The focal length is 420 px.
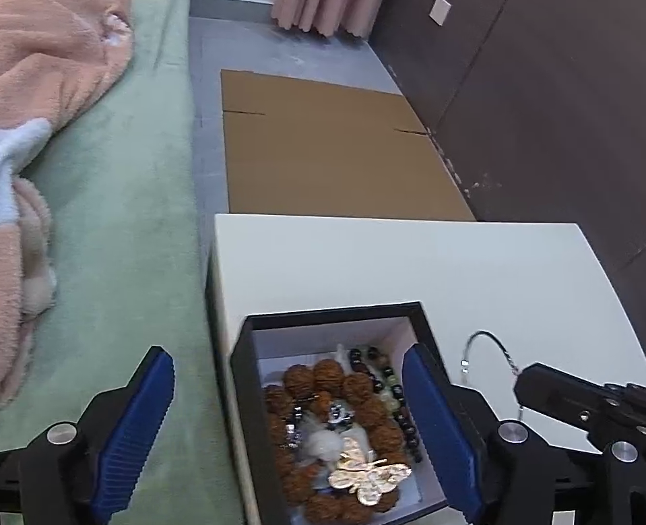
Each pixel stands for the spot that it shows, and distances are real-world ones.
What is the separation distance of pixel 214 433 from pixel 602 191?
0.888 metres

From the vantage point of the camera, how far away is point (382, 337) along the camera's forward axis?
0.823ft

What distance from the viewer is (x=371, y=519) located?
0.184 meters

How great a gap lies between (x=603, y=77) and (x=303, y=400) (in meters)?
0.931

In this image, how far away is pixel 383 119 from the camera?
1324mm

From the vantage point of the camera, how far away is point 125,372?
219 mm

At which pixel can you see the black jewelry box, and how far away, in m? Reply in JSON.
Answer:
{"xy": [340, 424], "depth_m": 0.218}

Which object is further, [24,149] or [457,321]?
[457,321]

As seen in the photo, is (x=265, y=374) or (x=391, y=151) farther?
(x=391, y=151)

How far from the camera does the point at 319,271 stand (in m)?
0.305

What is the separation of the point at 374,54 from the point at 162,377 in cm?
181.7

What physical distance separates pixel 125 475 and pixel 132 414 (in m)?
0.015

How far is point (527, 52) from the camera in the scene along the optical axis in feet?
2.940

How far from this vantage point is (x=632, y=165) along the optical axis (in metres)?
0.662

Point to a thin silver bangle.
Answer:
(488, 344)

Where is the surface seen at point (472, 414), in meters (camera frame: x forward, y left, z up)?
(0.086, -0.035, -0.035)

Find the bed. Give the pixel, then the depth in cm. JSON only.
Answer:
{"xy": [124, 286], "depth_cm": 25.1}

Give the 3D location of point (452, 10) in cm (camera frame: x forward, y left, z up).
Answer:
(114.3, -44.9, 82.3)

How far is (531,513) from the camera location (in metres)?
0.056

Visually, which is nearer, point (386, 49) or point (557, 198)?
point (557, 198)
